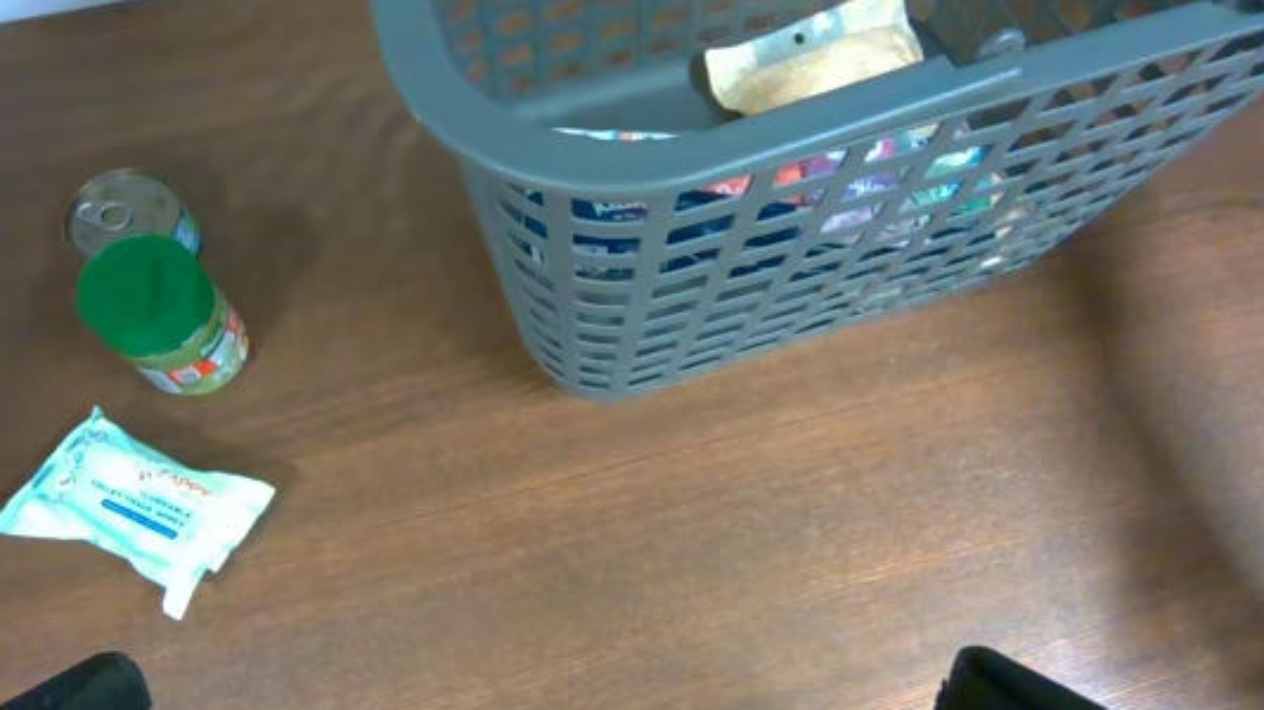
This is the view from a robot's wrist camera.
What would you say the width of the container at [155, 306] is?
[a] 6.1 centimeters [b] 9.6 centimeters [c] 15.1 centimeters
=> [a] 6.1 centimeters
If I'm looking through this camera, how far away is the can at [124, 207]?
[a] 49.4 centimeters [b] 23.2 centimeters
=> [a] 49.4 centimeters
Not the pixel distance, the real one: how far is the container at [155, 306] from the can at [124, 207]?
[a] 12.7 centimeters [b] 6.2 centimeters
=> [a] 12.7 centimeters
How far does the camera sit from the container at [155, 306]?
[a] 28.8 centimeters [b] 41.4 centimeters
=> [b] 41.4 centimeters
